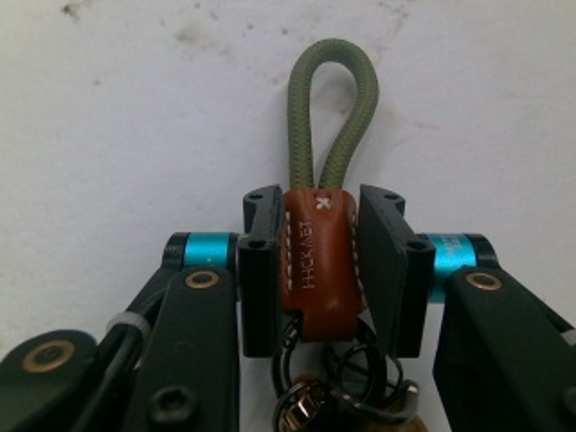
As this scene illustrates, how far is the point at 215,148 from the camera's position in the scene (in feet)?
0.429

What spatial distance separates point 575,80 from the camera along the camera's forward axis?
15.4 cm

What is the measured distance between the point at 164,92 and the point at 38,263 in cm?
7.0

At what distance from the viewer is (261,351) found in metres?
0.078

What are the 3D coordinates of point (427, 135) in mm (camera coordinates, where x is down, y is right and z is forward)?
(-28, 49, 138)

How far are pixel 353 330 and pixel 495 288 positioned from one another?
0.029m

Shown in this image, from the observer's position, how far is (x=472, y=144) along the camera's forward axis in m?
0.137

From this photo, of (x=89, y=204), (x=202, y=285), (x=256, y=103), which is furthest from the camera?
(x=256, y=103)

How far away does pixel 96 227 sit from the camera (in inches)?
4.56

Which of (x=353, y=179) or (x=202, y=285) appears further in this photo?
(x=353, y=179)

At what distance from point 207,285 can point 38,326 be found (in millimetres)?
63

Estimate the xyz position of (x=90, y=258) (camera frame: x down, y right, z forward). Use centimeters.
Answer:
(1.2, -5.7, 11.2)

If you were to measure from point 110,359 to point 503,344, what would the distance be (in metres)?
0.060

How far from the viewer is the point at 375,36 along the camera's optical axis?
0.159 meters

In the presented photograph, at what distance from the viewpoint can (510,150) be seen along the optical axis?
137 mm

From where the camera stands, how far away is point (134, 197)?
0.397ft

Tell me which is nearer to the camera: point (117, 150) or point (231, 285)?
point (231, 285)

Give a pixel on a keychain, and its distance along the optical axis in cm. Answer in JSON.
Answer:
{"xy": [319, 270], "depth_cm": 8.6}
